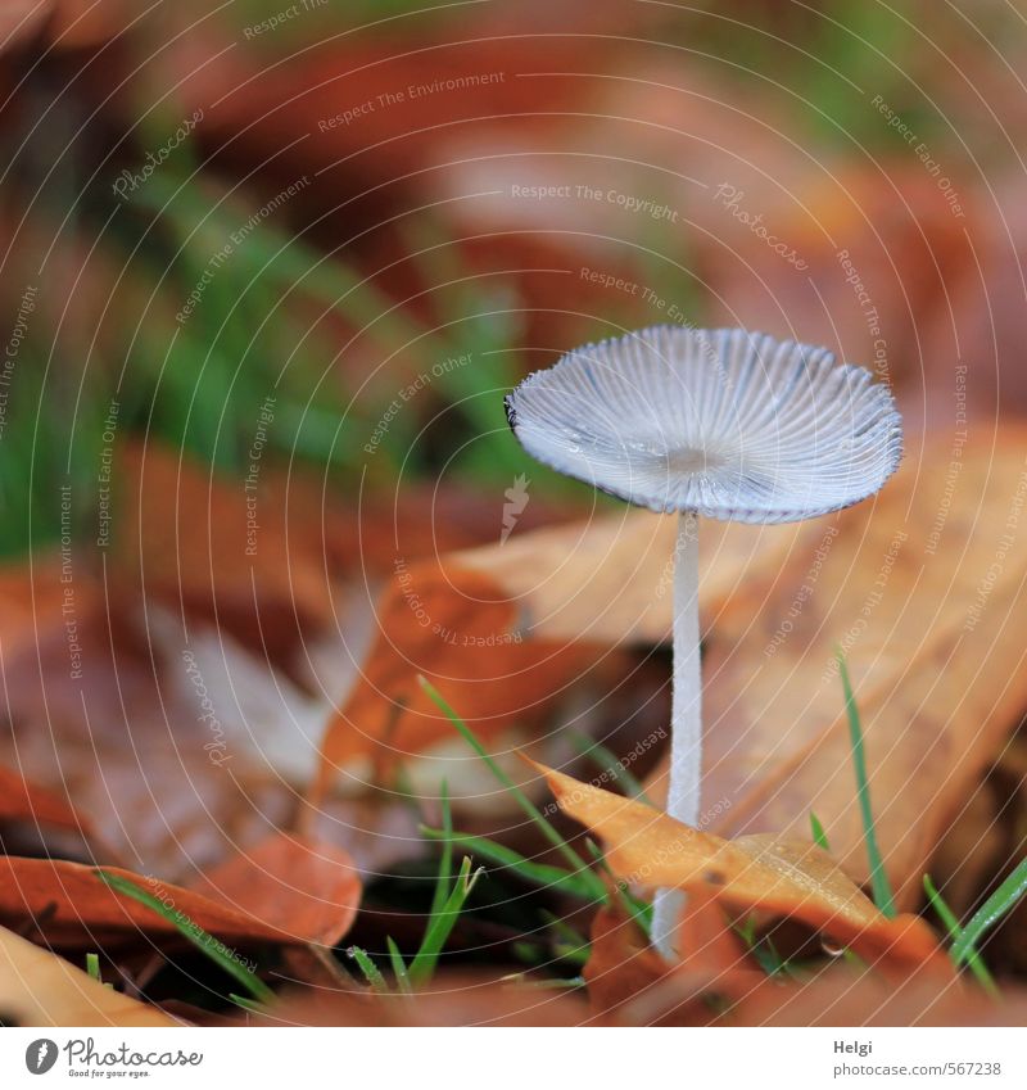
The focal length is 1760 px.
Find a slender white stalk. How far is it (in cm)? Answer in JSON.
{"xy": [683, 719], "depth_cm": 13.1}
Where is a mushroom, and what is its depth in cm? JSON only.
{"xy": [706, 465], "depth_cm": 13.2}
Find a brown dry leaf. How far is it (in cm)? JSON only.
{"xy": [741, 873], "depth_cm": 13.2}
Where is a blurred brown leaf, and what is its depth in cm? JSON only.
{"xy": [452, 660], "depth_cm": 15.2}
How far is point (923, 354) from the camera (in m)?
0.160
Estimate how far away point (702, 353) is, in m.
0.135
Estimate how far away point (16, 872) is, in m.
0.142
